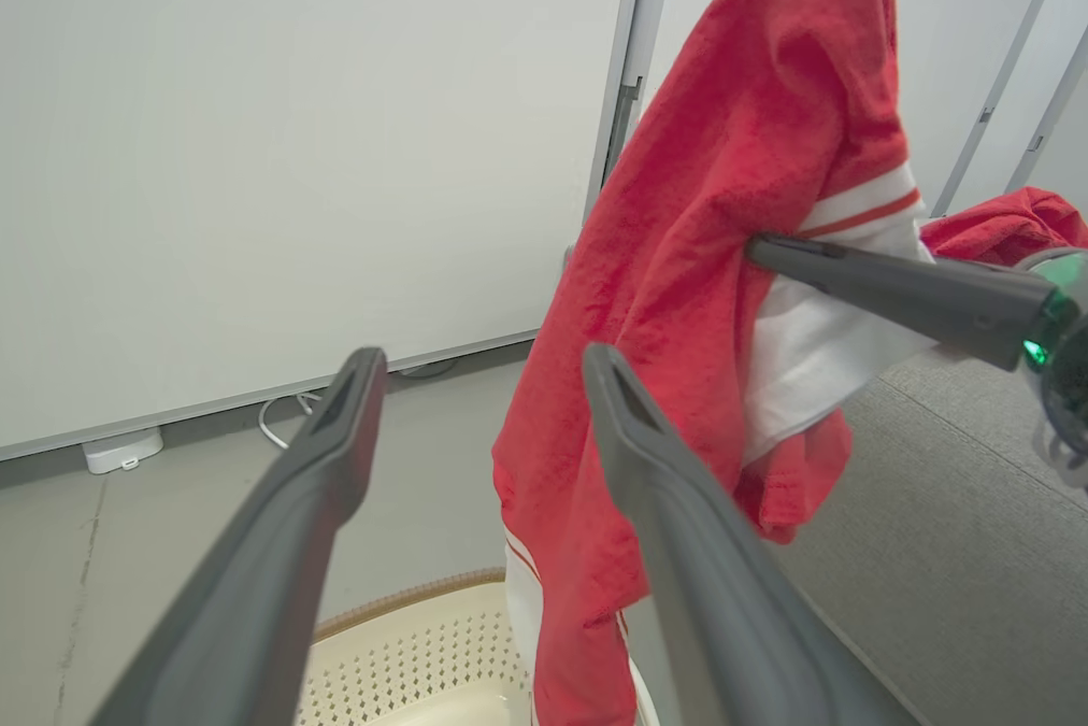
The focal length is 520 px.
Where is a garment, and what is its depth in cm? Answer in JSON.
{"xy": [766, 152], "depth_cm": 15.9}
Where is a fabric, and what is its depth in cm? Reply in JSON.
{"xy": [1024, 224], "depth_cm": 39.7}
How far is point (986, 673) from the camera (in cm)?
34.6
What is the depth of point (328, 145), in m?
0.63
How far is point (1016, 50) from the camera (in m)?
1.11
